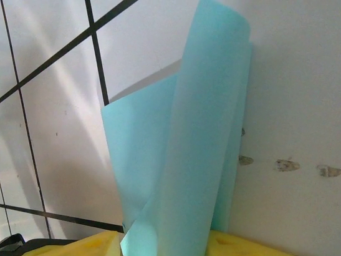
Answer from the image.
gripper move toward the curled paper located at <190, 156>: 1 centimeter right / 4 centimeters up / 0 centimeters forward.
